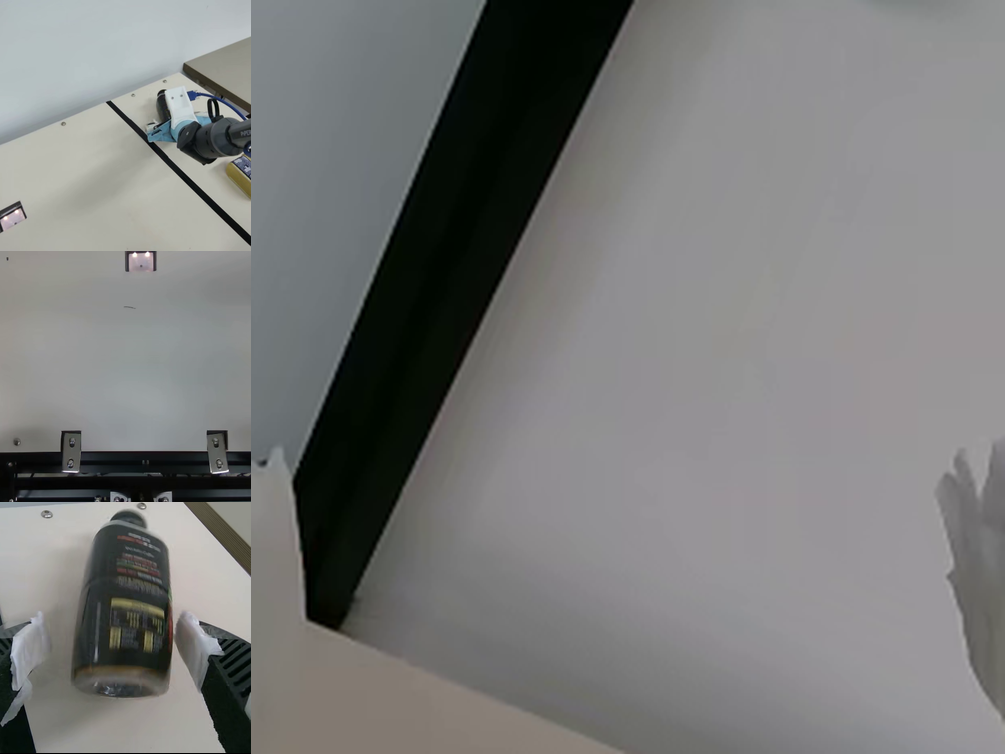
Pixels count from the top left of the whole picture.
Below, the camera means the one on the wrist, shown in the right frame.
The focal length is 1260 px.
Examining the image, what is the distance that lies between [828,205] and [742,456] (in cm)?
11.7

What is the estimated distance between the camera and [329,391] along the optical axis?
494 mm

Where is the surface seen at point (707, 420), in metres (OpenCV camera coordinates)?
(0.034, 0.019, 0.527)

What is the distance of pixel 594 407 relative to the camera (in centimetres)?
53.1

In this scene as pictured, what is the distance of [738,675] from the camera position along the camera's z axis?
0.593 meters

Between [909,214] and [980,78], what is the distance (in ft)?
0.181

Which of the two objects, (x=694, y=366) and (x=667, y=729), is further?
(x=667, y=729)

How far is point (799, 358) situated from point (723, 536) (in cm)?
9.5

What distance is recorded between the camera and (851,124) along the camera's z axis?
46.1cm

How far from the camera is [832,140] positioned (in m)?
0.465

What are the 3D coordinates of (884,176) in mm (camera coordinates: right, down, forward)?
(96, -74, 469)

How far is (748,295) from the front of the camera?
1.635ft

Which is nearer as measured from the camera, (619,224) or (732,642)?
(619,224)

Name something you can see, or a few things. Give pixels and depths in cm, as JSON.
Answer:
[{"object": "black post", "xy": [504, 155], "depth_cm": 42.7}]

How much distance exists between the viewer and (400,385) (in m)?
0.482

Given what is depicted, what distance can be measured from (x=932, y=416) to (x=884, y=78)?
5.60 inches

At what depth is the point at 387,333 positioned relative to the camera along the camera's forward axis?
1.541 ft
